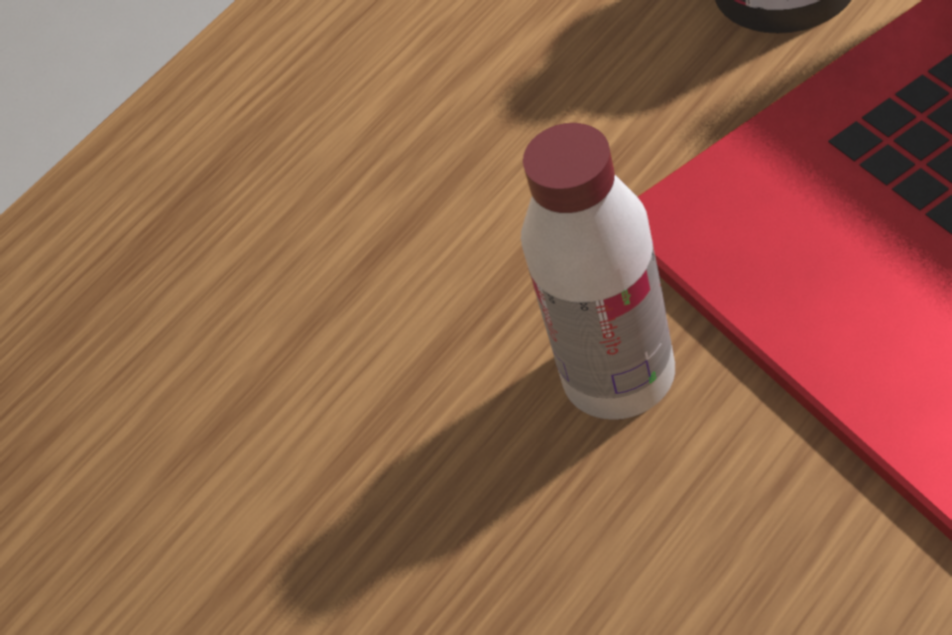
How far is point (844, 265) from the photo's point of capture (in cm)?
62.6

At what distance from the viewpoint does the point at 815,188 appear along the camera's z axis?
0.65 m

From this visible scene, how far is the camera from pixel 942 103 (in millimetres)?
665

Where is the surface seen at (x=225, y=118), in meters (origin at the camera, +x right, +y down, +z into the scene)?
(-0.124, -0.098, 0.772)

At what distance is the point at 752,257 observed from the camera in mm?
638

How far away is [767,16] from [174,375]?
315mm

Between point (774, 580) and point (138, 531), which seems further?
point (138, 531)

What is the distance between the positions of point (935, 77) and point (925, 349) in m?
0.14

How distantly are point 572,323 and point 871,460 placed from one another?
121 millimetres

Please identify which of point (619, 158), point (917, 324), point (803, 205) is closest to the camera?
point (917, 324)

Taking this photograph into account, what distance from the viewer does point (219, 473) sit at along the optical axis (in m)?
0.64

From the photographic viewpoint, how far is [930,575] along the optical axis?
0.55 meters

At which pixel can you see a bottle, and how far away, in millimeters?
[595,275], 547 millimeters

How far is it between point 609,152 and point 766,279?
131 millimetres

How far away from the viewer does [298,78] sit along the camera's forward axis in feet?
2.55

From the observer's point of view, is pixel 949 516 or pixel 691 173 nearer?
pixel 949 516

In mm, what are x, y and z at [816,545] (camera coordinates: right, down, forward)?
(124, 83, 569)

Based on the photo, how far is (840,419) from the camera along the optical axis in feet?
1.92
